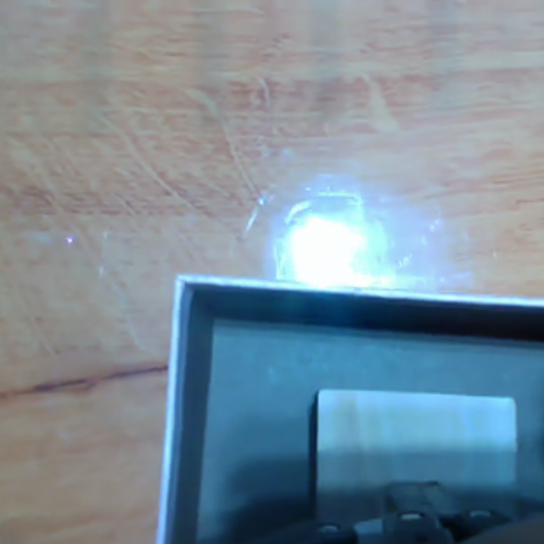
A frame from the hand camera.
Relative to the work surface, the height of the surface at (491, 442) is 6.7 cm.
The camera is 30.1 cm above the work surface.
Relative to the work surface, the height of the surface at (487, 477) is 6.7 cm.
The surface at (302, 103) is 0.0 cm above the work surface.
